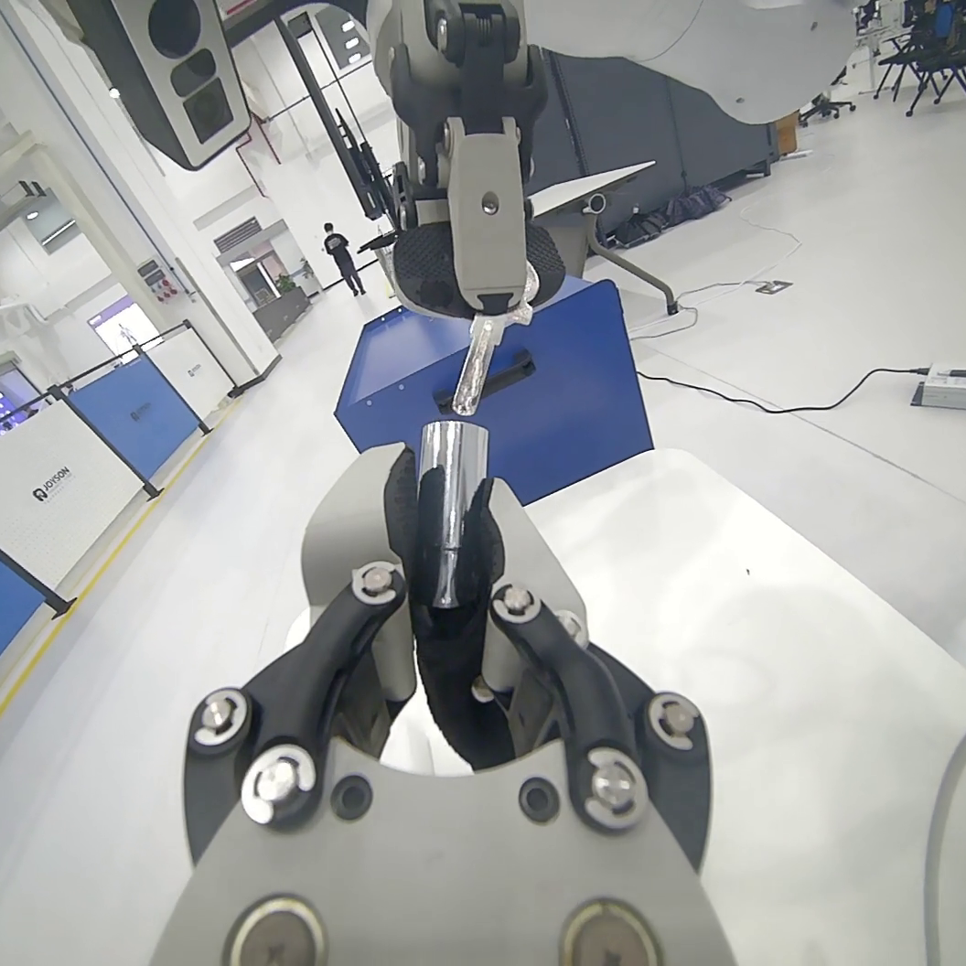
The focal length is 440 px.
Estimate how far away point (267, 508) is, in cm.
263.4
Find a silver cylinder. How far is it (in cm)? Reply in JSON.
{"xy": [453, 447], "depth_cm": 11.7}
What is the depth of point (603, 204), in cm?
200.9
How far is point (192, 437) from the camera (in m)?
4.93
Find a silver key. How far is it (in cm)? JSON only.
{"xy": [486, 327], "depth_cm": 14.6}
